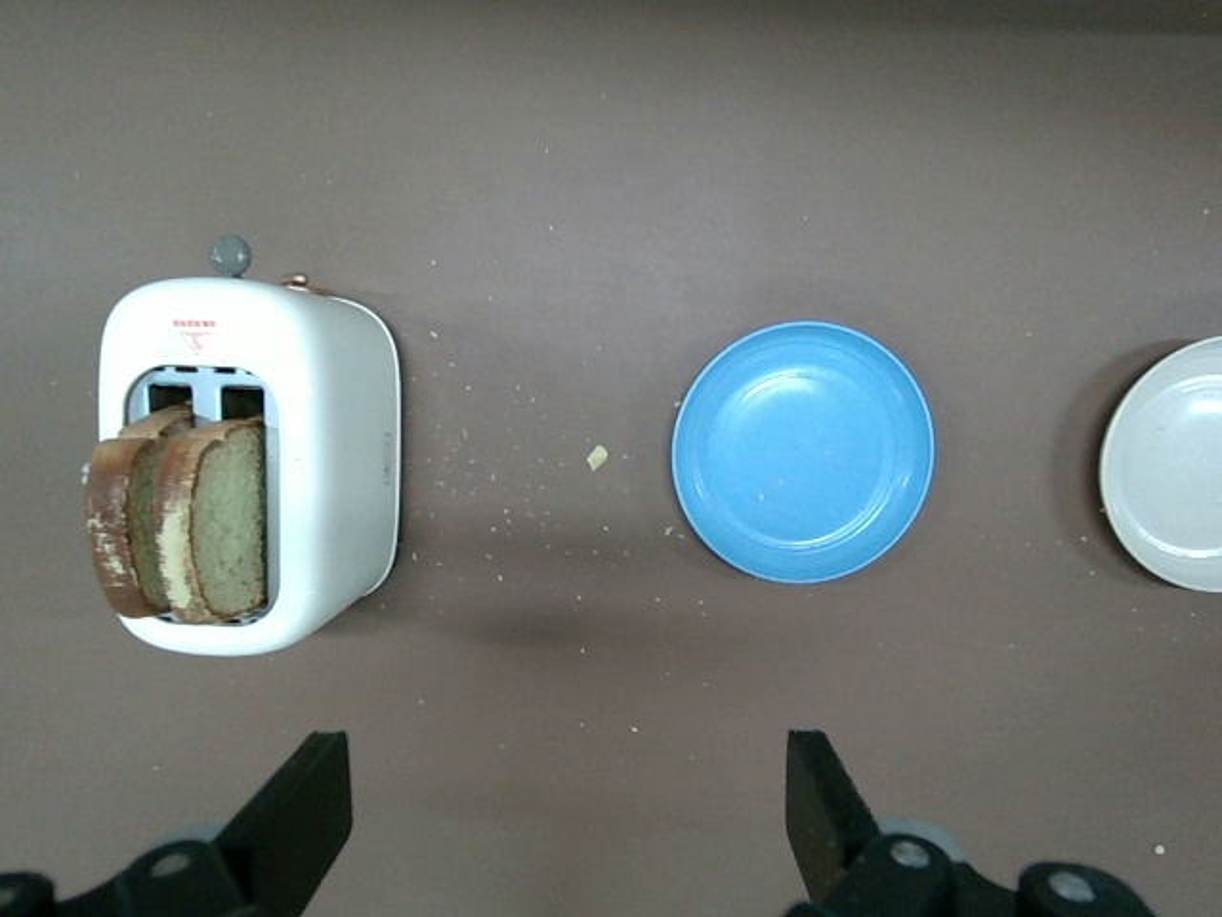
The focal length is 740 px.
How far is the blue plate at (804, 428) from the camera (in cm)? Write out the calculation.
Actual size ≈ 19.7 cm
Edges: (673, 452), (932, 452)
Size in pixels = 932 - 673 = 259 px
Distance from the camera = focal length * actual size / size in pixels = 740 * 19.7 / 259 = 56.3 cm
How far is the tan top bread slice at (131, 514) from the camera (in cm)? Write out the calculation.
Actual size ≈ 10.1 cm
Edges: (119, 613), (143, 419)
Size in pixels = sqrt((143 - 119)^2 + (613 - 419)^2) = 195 px
Distance from the camera = focal length * actual size / size in pixels = 740 * 10.1 / 195 = 38.3 cm
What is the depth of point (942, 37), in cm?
54.7
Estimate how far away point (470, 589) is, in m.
0.594
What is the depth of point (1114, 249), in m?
0.564
